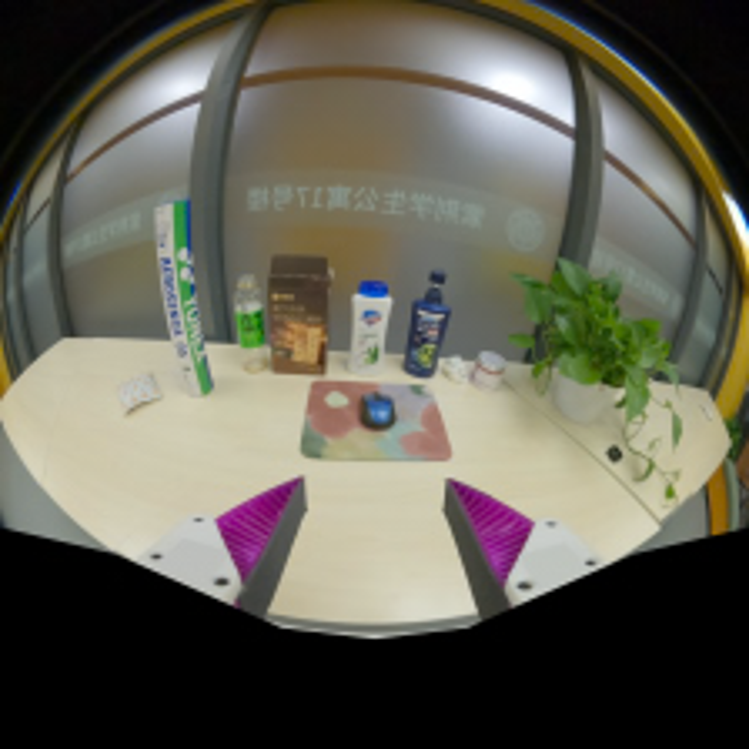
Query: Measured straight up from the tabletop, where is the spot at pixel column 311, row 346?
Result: 73 millimetres.
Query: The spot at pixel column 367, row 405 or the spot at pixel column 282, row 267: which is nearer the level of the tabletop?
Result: The spot at pixel column 367, row 405.
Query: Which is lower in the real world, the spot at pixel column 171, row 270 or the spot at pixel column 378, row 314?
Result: The spot at pixel column 378, row 314.
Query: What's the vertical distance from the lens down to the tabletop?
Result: 375 millimetres.
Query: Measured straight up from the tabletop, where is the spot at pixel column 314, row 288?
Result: 200 millimetres.
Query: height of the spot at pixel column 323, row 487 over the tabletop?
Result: 0 millimetres.
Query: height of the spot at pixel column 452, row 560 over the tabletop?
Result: 0 millimetres.
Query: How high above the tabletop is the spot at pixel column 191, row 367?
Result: 77 millimetres.
